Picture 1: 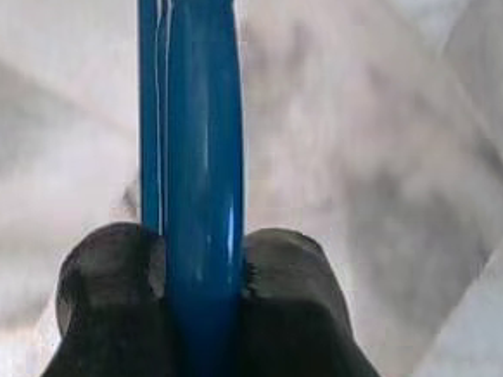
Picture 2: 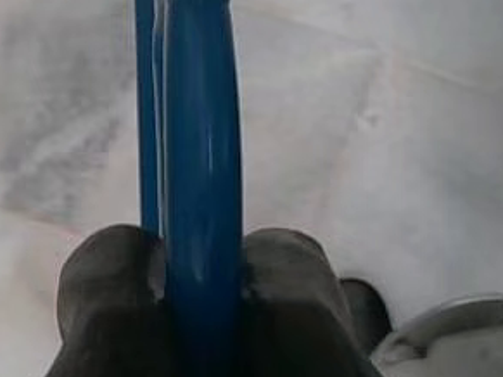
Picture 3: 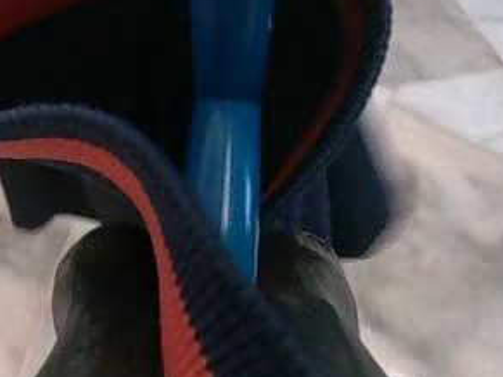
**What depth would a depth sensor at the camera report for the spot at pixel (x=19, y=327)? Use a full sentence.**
The z-distance from the camera to the spot at pixel (x=19, y=327) is 79.1 cm.

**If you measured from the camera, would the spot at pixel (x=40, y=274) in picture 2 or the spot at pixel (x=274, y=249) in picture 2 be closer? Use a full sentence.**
Of the two, the spot at pixel (x=40, y=274) in picture 2 and the spot at pixel (x=274, y=249) in picture 2, the one nearest the camera is the spot at pixel (x=274, y=249) in picture 2.

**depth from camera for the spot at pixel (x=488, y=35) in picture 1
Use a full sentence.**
Seen from the camera, the spot at pixel (x=488, y=35) in picture 1 lies at a depth of 65.7 cm.

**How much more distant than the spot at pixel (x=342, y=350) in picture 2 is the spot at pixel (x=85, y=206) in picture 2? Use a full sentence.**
Relative to the spot at pixel (x=342, y=350) in picture 2, the spot at pixel (x=85, y=206) in picture 2 is further back by 54.7 cm.

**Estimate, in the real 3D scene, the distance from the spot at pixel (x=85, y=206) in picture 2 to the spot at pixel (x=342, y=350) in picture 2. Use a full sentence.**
The 3D distance between the spot at pixel (x=85, y=206) in picture 2 and the spot at pixel (x=342, y=350) in picture 2 comes to 57.0 cm.

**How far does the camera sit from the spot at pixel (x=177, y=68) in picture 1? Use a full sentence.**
In camera coordinates, the spot at pixel (x=177, y=68) in picture 1 has a depth of 7.8 cm.

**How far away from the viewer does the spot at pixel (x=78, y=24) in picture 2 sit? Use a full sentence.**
Along the camera's viewing axis, the spot at pixel (x=78, y=24) in picture 2 is 62.2 cm out.

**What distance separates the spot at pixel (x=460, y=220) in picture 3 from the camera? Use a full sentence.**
The range from the camera to the spot at pixel (x=460, y=220) in picture 3 is 86.8 cm.

